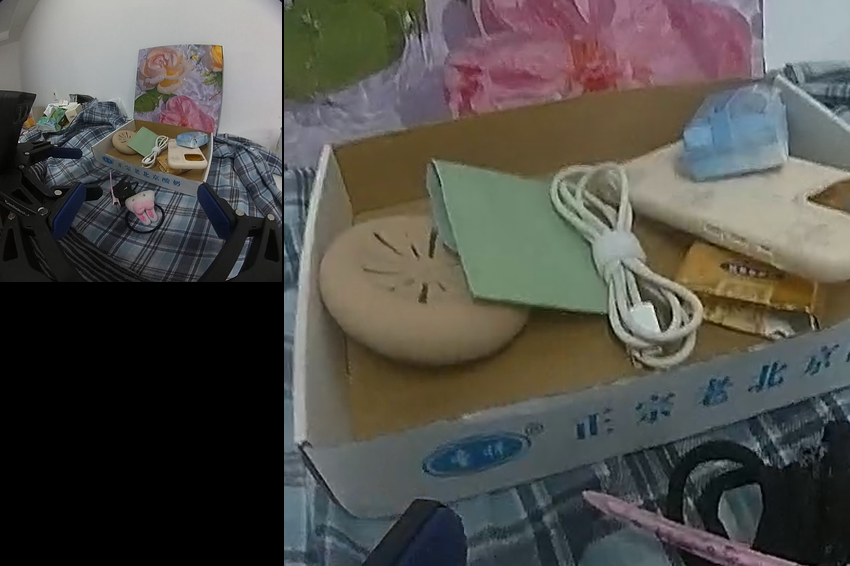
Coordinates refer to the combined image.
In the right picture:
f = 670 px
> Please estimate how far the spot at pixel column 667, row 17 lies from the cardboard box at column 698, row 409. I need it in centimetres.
Roughly 24.8 centimetres.
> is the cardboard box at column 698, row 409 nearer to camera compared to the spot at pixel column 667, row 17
Yes.
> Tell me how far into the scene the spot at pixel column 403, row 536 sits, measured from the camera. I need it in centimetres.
It's roughly 9.7 centimetres from the lens.
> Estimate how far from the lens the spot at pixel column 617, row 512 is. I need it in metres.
Roughly 0.179 metres.
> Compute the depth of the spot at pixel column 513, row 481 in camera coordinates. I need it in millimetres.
Approximately 195 millimetres.
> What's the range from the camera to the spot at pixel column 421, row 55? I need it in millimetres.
Around 348 millimetres.
